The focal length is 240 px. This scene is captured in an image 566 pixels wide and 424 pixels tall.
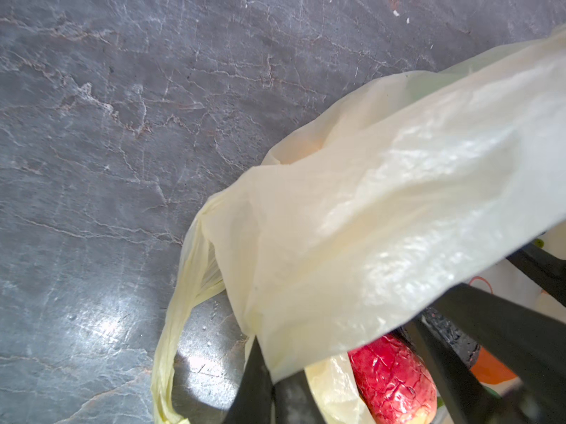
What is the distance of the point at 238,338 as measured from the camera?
0.506 feet

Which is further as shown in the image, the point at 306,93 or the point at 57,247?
the point at 306,93

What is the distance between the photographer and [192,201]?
0.144 m

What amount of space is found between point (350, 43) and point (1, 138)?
0.752 feet

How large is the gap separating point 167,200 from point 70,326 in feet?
0.252

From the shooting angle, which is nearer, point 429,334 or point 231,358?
point 429,334

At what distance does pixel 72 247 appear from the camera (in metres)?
0.122

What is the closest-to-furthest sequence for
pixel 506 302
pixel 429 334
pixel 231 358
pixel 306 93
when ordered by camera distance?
pixel 506 302 < pixel 429 334 < pixel 231 358 < pixel 306 93

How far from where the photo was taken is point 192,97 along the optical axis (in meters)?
0.144

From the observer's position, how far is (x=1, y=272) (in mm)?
111

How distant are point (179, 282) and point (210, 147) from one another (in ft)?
0.261

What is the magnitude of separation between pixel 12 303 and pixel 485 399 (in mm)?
211

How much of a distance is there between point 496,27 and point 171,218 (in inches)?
15.01

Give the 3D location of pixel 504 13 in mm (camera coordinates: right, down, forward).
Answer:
(252, -212, 271)

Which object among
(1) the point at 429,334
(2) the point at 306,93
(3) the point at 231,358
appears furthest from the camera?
(2) the point at 306,93

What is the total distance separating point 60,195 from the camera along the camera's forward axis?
12.0cm

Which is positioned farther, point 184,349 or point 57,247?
point 184,349

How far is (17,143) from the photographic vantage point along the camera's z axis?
113 mm

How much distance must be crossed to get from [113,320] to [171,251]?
0.044 m

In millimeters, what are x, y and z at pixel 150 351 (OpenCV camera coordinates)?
(-75, 74, 135)

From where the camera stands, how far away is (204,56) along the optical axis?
0.483 ft

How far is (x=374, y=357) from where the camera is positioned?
0.494 ft

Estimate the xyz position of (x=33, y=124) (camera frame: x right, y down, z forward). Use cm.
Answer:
(-12.8, -4.2, 11.6)
